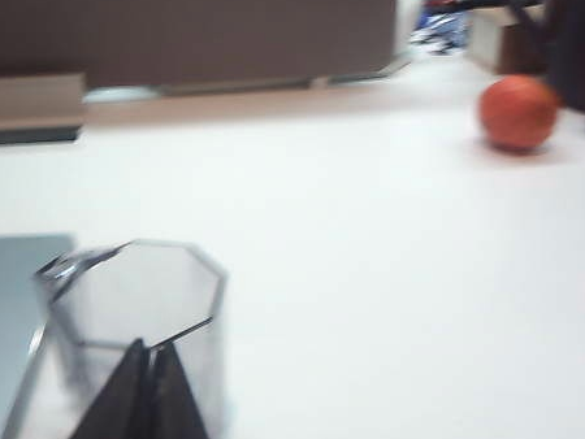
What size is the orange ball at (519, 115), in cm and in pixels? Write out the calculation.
Actual size: about 8.4 cm
Endpoints: (519, 74), (519, 153)
Apparent size = 153 - 74 = 79 px
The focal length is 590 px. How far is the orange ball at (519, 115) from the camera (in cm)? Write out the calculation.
Depth = focal length * actual size / apparent size = 590 * 8.4 / 79 = 62.7 cm
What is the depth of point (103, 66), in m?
0.79
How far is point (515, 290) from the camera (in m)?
0.42
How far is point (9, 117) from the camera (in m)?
0.77
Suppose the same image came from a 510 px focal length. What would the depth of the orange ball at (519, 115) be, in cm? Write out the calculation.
Depth = focal length * actual size / apparent size = 510 * 8.4 / 79 = 54.2 cm
